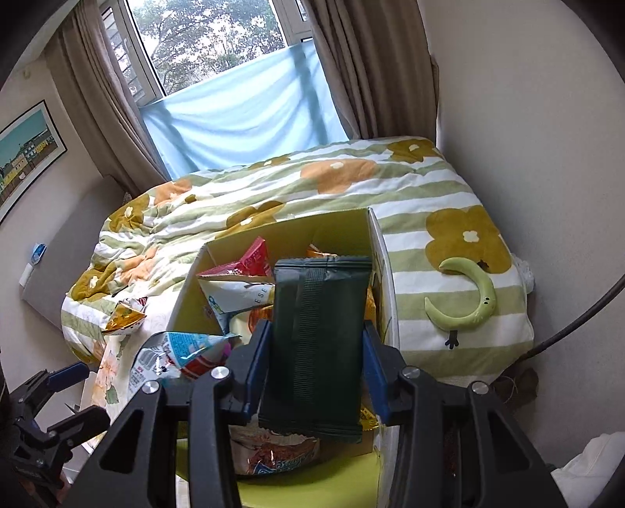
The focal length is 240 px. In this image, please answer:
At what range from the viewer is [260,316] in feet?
0.659

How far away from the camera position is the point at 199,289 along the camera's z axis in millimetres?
307

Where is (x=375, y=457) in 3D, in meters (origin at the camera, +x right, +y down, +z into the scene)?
(0.064, 0.198, 0.182)

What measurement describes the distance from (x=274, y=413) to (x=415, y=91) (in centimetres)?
140.6

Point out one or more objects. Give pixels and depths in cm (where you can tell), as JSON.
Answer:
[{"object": "box", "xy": [367, 227]}, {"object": "green crescent toy", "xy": [486, 300], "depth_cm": 42.7}, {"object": "dark green packet", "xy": [316, 344], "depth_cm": 10.9}]

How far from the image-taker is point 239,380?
0.244 ft

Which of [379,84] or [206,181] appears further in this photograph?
[206,181]

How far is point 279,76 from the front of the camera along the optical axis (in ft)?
3.429

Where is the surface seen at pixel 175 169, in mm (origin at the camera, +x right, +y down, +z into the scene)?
(-1019, -707, 1454)

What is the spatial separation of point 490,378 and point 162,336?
651mm

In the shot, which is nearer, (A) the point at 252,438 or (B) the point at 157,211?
(A) the point at 252,438

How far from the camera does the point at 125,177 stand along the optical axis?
1231 millimetres

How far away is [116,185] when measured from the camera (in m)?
1.236

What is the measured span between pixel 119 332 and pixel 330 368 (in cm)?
50.9

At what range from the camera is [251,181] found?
1034mm

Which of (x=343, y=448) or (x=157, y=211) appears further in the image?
(x=157, y=211)

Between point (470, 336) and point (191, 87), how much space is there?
176.9 centimetres

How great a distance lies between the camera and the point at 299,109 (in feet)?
3.983
